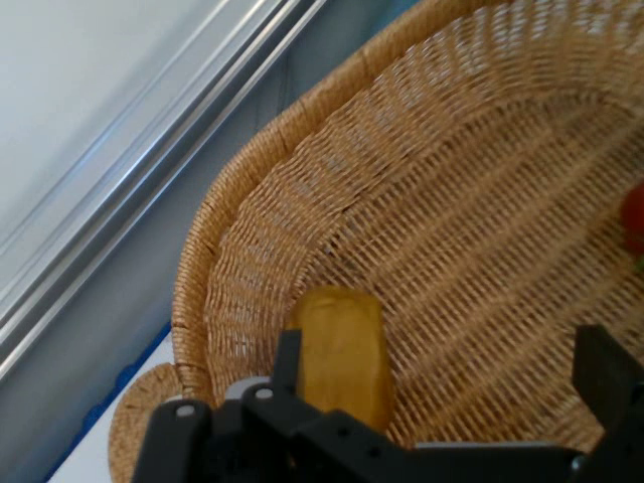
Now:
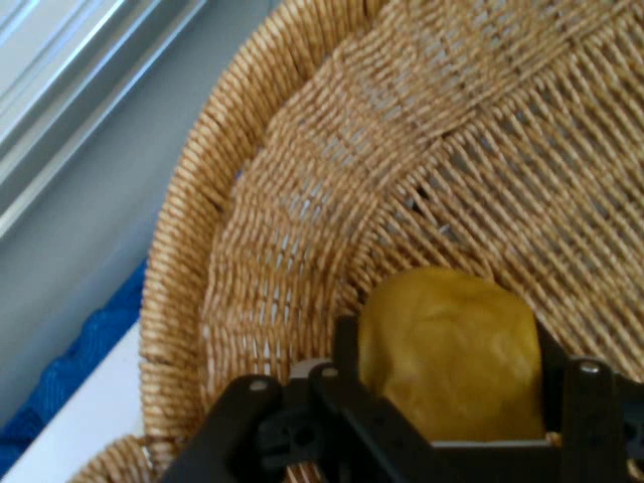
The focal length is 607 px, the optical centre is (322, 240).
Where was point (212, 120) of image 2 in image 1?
[207, 205]
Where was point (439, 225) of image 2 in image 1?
[342, 260]
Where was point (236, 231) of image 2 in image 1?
[223, 266]
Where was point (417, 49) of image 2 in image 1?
[321, 165]
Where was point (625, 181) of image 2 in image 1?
[441, 229]
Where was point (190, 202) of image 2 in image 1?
[197, 247]
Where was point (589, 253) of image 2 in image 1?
[423, 269]
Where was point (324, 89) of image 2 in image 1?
[268, 188]
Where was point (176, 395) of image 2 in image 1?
[191, 345]
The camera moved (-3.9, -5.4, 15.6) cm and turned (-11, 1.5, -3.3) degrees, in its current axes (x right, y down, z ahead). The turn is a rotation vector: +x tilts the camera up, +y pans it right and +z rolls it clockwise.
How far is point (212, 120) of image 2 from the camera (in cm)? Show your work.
Same point in image 1: (207, 205)
Lens distortion: small
With the camera's turn undone = (207, 205) rotated by (11, -1.5, 3.3) degrees = (192, 77)
Shift in y = 77 - 120 = -43 px
Pixels from centre = 77 - 240 = -163 px
Depth = (focal length * move down - pixels from centre * move ahead) / shift = (607 * (-5.4) - (-163) * 15.6) / (-43) = (-3277.8 - (-2542.8)) / (-43) = -735 / (-43) = 17.1 cm
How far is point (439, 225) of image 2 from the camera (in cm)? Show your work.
Same point in image 1: (342, 260)
Lens distortion: small
With the camera's turn undone = (342, 260) rotated by (11, -1.5, 3.3) degrees = (328, 143)
Shift in x = 328 - 439 = -111 px
Pixels from centre = 328 - 322 = 6 px
Depth = (focal length * move right - pixels from centre * move ahead) / shift = (607 * (-3.9) - 6 * 15.6) / (-111) = (-2367.3 - 93.6) / (-111) = -2460.9 / (-111) = 22.2 cm
